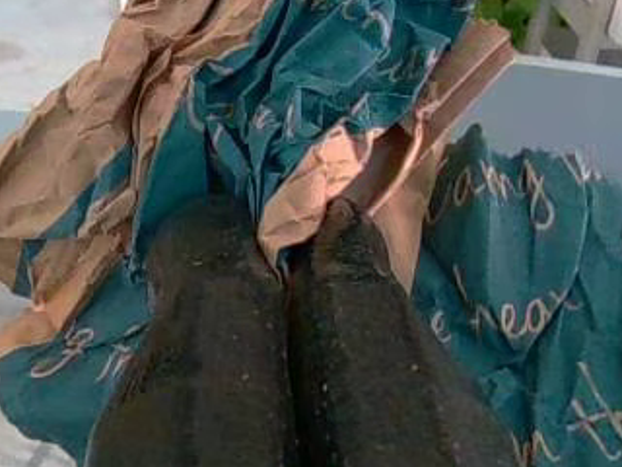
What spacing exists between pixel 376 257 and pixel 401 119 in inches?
1.12

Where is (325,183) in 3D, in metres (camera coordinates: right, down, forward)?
(0.001, -0.006, 0.091)

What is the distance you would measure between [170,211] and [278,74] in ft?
0.071

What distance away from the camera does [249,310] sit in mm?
71

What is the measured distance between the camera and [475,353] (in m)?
0.115

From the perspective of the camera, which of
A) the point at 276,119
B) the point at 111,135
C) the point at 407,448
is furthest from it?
the point at 111,135

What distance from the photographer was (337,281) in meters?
0.076

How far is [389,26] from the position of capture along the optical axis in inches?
4.00

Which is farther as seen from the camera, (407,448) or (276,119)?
(276,119)

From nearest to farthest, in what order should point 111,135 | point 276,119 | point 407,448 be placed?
1. point 407,448
2. point 276,119
3. point 111,135

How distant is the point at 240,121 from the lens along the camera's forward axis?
0.099 m

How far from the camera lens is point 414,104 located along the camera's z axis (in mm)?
106

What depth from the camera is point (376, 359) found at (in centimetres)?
6.7

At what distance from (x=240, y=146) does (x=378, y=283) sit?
3.0cm

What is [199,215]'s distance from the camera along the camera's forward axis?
0.091m

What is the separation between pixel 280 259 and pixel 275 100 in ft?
0.075

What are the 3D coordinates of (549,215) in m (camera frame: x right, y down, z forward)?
(0.034, -0.003, 0.120)

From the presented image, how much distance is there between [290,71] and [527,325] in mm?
49

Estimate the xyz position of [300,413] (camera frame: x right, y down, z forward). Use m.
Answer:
(-0.001, 0.014, 0.065)

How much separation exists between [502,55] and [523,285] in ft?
0.108

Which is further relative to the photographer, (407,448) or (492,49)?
(492,49)

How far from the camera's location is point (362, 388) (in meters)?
0.064

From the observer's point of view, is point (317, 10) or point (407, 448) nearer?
point (407, 448)
